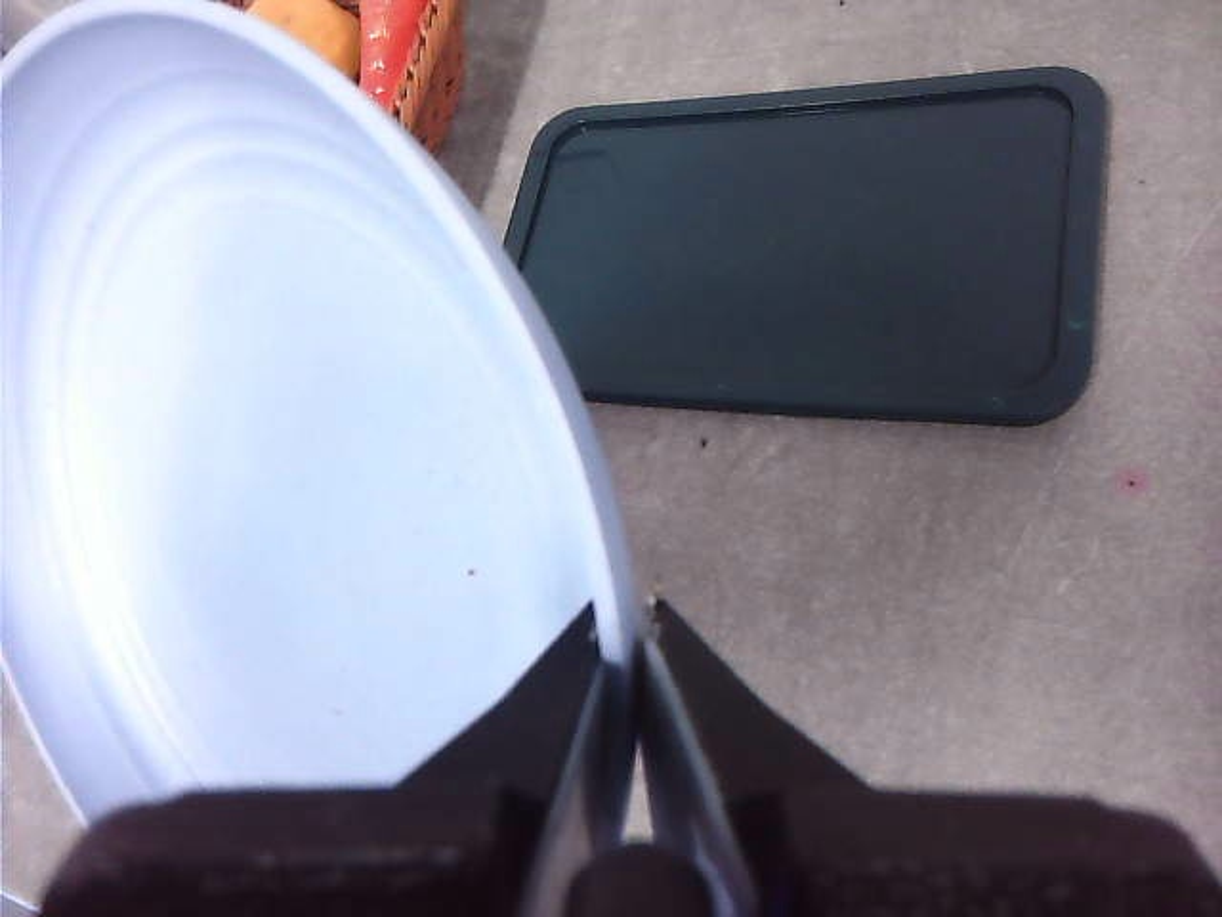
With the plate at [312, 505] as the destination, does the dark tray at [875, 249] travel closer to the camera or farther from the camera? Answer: closer
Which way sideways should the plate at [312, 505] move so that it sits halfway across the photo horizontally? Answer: right
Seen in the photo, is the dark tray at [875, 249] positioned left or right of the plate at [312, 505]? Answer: right
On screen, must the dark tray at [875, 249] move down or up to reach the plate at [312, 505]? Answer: down
